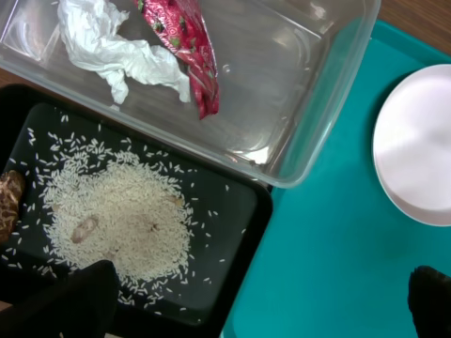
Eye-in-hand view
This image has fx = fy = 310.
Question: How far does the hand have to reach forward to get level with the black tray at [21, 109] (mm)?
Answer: Approx. 217 mm.

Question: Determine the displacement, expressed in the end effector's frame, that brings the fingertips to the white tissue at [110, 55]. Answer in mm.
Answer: Left by 139 mm, up by 45 mm, forward by 216 mm.

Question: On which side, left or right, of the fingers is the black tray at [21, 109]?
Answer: Left.

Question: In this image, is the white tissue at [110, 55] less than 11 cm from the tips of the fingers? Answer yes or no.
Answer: No.

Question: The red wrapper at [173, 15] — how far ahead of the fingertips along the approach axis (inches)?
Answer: Approx. 9.6 in.

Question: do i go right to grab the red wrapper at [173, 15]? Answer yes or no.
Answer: No.

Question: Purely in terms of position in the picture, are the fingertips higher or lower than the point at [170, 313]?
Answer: Higher.

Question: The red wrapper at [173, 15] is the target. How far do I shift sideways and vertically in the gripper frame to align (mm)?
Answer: Left by 86 mm, up by 77 mm.

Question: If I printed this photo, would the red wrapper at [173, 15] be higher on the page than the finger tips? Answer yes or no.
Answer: Yes.

